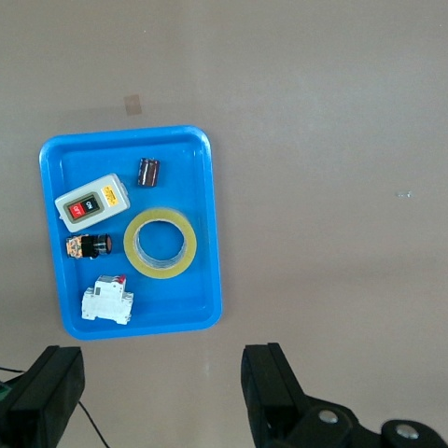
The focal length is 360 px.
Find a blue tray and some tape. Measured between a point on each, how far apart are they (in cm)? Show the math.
Blue tray: pixel (184, 302), depth: about 62.7 cm
Tape: pixel (155, 268), depth: about 56.5 cm
Gap in the image plane: about 8.0 cm
Depth gap = 62.7 - 56.5 = 6.2 cm
Total distance = sqrt(gap in the image plane^2 + depth gap^2) = sqrt(8.0^2 + 6.2^2) = 10.1 cm
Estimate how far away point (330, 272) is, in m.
0.630
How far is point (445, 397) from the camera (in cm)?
68.2
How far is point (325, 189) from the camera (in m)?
0.606
